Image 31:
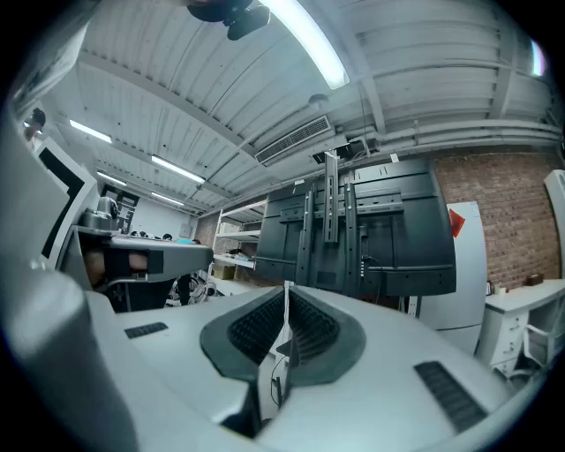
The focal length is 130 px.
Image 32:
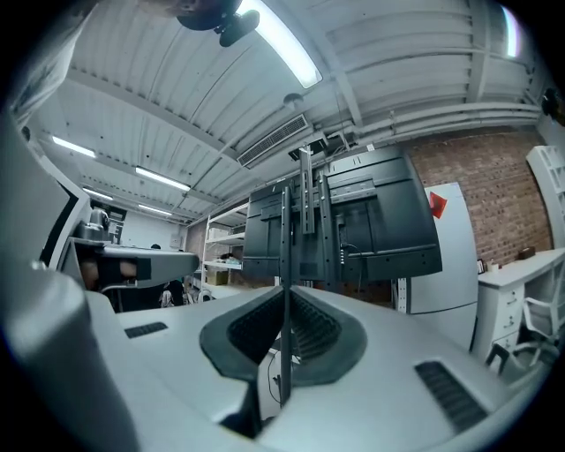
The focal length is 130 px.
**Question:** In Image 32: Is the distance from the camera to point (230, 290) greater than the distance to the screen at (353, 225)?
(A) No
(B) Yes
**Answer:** (B)

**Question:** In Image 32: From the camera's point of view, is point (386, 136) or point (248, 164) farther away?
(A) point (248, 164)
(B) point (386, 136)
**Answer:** (A)

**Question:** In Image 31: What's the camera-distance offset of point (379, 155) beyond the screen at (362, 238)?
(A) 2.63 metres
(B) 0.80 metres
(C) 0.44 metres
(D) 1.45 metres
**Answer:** (B)

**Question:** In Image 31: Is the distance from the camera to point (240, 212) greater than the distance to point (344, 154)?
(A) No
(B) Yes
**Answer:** (B)

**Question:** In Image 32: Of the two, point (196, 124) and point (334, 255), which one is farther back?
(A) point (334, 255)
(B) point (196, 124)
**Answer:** (B)

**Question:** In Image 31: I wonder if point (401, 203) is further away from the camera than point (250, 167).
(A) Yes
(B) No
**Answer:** (B)

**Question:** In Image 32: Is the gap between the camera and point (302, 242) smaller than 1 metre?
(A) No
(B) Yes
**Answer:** (B)

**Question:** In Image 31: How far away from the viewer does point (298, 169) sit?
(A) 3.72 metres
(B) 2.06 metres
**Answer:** (B)

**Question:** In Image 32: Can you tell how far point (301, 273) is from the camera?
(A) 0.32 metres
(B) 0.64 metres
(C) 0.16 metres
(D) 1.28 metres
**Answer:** (B)

